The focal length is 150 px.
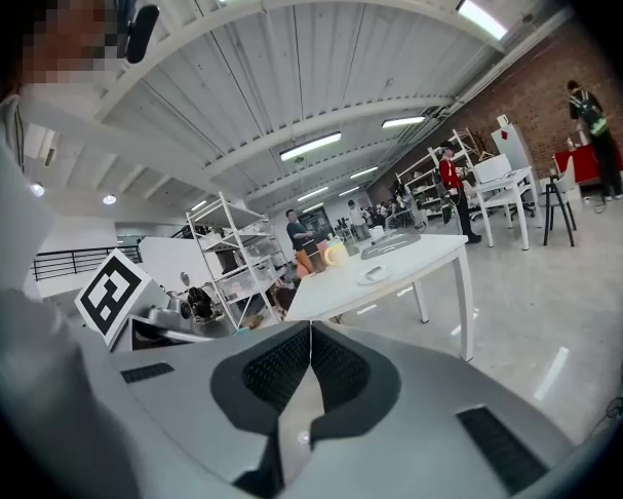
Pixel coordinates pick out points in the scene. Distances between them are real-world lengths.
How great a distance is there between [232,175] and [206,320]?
3248 mm

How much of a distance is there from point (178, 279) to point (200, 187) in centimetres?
453.4

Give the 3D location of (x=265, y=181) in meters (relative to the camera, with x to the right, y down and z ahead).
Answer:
(-1.222, -1.800, 3.816)

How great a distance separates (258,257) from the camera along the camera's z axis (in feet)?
8.417

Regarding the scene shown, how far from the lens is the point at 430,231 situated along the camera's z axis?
3.161 m

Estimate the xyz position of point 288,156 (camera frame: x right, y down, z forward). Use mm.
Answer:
(-405, -1657, 2512)

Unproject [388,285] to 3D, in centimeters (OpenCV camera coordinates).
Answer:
(27.0, 12.9, 50.6)

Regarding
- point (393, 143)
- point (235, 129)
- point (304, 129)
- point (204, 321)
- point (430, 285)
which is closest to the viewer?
point (430, 285)

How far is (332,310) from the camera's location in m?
0.534

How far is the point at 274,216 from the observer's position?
5.386 metres

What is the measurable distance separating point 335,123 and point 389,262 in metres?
2.725

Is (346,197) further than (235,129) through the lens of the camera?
Yes

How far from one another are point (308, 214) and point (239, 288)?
4.210m

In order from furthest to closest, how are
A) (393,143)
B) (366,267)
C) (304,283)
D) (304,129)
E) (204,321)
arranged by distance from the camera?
(393,143), (204,321), (304,129), (304,283), (366,267)

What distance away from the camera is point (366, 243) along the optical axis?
3.164 meters

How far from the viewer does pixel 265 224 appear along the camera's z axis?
10.146ft

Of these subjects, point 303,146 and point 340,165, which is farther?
point 340,165

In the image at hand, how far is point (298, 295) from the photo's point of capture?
0.766 m

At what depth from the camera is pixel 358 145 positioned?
147.58 inches

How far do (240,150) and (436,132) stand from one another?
4.882 meters

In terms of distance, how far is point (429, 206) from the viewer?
13.561ft

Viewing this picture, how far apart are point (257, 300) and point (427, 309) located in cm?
278.4

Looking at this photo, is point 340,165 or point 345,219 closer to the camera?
point 340,165
